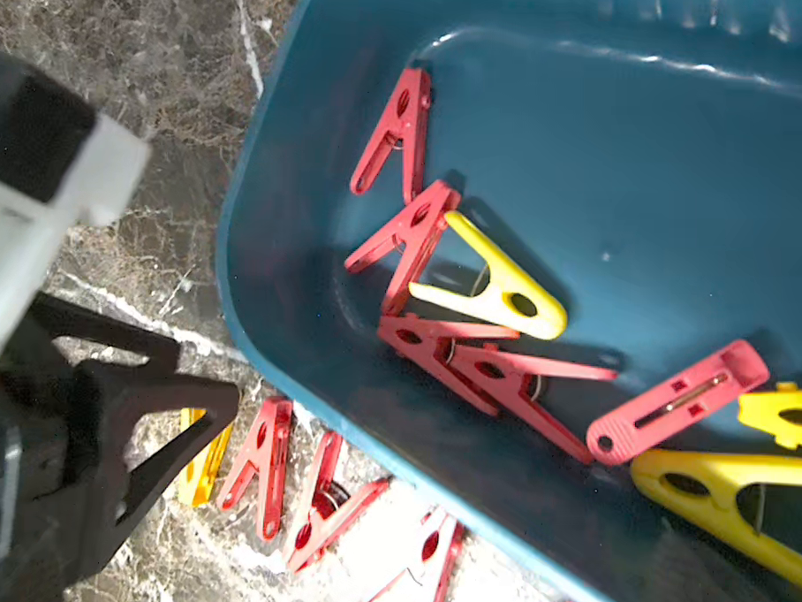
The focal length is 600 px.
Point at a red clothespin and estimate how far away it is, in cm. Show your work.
Location: (707, 386)
Edge pixels: (591, 451), (760, 357)
Size in the image = √((760 − 591)² + (451 − 357)²) = 193 px
Physical size ≈ 5.7 cm
Distance from the camera = focal length × physical size ÷ size in the image = 600 × 5.7 ÷ 193 = 17.7 cm
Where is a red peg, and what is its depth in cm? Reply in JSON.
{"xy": [272, 427], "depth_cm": 26.4}
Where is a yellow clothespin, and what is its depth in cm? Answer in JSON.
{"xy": [696, 483], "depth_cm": 18.0}
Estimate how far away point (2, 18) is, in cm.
48.4
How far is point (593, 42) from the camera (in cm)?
22.6
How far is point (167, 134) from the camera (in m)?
0.35
